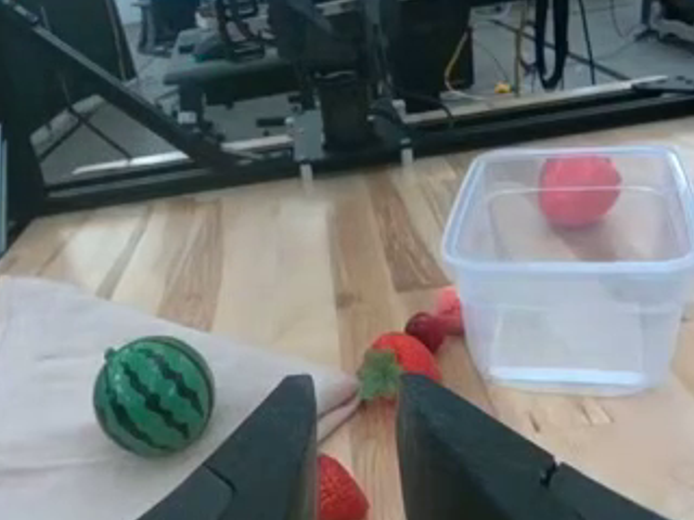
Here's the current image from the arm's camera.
**Sorting by position in the frame with the lowest in the image listed first, which of the green striped ball at (152, 386) or the small strawberry at (341, 510) comes first?**
the small strawberry

**From the camera's view, can you rule out the small strawberry at (341, 510) being to the left of the green striped ball at (152, 386)?**
yes

**From this camera angle, which side of the small strawberry at (341, 510) should you search to find the green striped ball at (152, 386): right or left?**
left

